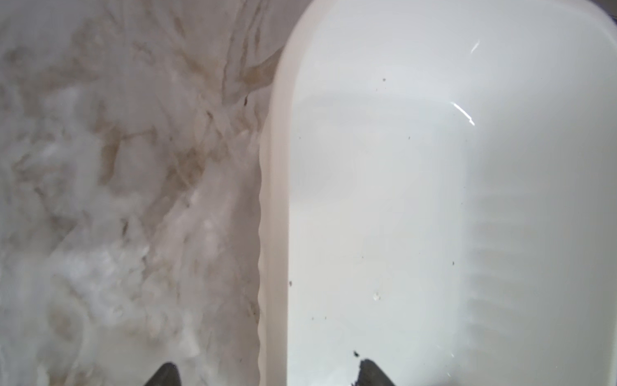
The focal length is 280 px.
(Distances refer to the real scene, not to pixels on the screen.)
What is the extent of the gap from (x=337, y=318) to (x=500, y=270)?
0.377 feet

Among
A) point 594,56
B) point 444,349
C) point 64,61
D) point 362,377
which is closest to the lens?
point 362,377

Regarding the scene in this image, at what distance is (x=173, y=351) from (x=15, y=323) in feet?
0.23

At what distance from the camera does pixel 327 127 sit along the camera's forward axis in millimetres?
154

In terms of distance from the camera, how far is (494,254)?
0.20 metres

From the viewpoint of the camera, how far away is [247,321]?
0.452 feet

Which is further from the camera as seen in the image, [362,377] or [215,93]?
[215,93]

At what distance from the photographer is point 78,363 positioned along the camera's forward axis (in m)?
0.11

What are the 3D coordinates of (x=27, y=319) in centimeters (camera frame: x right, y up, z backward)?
(-12.4, -5.2, -10.1)

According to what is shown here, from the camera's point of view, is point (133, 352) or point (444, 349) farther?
point (444, 349)

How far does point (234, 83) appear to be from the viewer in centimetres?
13.5

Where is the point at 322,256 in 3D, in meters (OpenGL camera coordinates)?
(0.007, -0.033, -0.153)

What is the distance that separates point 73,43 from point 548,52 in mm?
205

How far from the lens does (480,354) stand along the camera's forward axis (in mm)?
193

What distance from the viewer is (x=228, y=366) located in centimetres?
13.4

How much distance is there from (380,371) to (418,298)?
10.5 cm

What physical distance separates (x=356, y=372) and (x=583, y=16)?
185 millimetres

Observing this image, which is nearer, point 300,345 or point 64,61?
point 64,61

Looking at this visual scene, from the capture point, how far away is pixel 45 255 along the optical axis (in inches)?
4.11

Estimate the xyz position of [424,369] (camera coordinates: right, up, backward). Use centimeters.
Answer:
(7.3, -10.7, -18.3)

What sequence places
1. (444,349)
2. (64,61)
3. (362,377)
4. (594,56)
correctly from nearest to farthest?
1. (362,377)
2. (64,61)
3. (594,56)
4. (444,349)

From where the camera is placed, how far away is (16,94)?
102mm

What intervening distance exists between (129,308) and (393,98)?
0.17 metres
